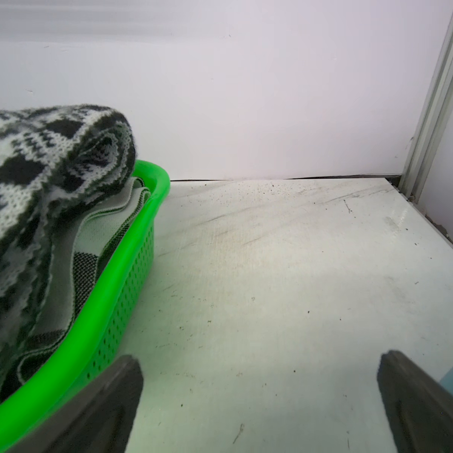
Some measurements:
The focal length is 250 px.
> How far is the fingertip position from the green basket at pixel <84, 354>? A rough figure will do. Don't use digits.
eighty-nine millimetres
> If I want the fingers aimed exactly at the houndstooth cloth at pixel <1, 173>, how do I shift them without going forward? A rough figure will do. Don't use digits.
left by one hundred thirty-nine millimetres, then up by forty-nine millimetres
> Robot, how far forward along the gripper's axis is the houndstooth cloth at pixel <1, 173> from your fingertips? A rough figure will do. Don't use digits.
sixty-nine millimetres
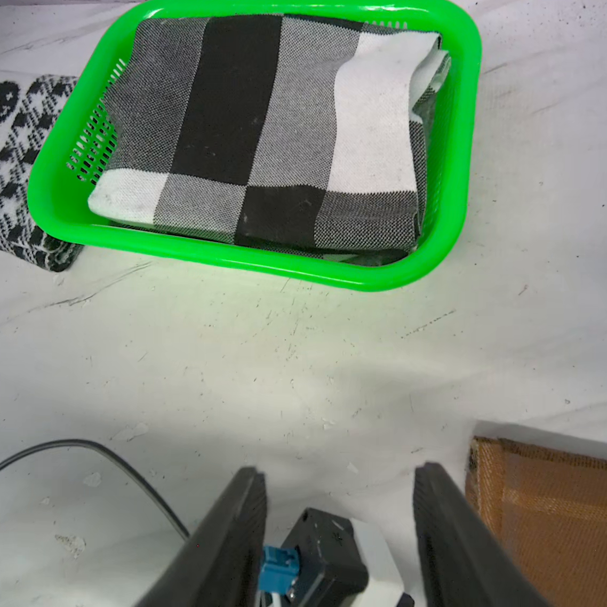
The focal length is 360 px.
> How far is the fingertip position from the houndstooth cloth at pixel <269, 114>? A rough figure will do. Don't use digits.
three hundred seventeen millimetres
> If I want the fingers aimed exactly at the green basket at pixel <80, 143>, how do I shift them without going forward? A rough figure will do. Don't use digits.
left by two hundred fifty-two millimetres, then up by forty-five millimetres
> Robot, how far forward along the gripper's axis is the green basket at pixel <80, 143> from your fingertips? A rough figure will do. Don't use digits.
three hundred five millimetres
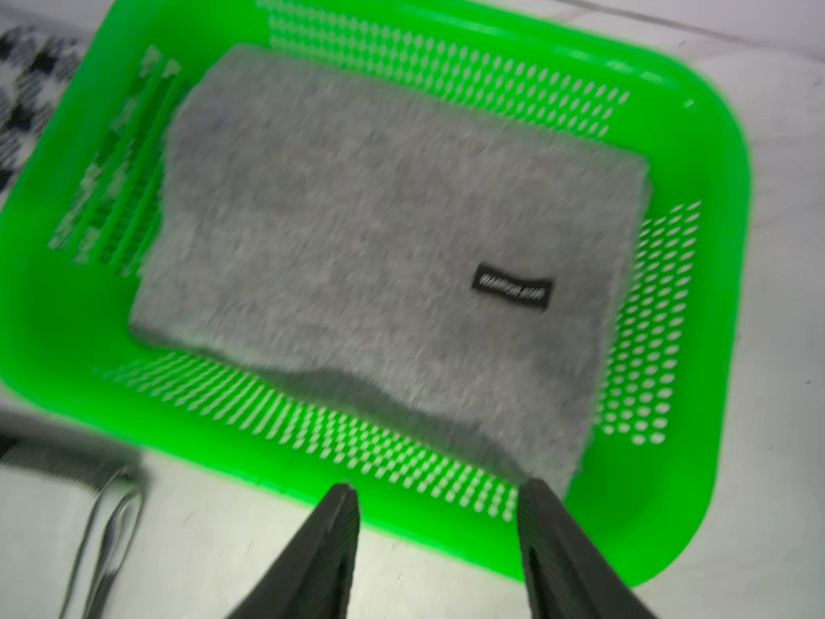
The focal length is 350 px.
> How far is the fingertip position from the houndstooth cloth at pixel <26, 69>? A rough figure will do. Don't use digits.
three hundred ninety millimetres
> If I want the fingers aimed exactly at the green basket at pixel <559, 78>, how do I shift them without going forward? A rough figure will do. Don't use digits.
right by seventy-five millimetres, then up by one hundred nine millimetres
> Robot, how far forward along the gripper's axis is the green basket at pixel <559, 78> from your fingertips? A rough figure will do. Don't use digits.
one hundred eighty-seven millimetres
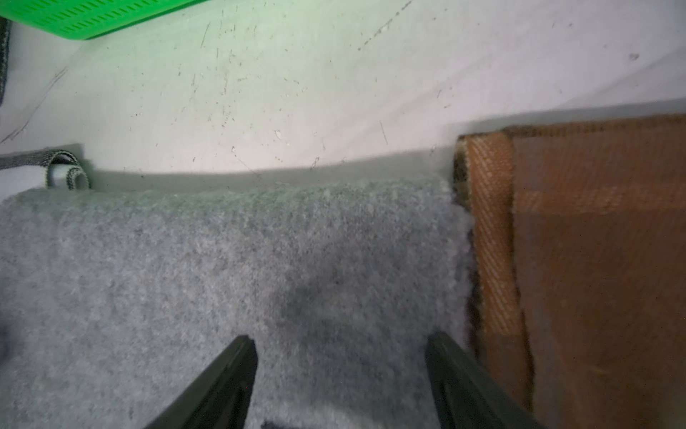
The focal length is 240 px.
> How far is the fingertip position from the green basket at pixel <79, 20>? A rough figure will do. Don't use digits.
two hundred eighty-nine millimetres
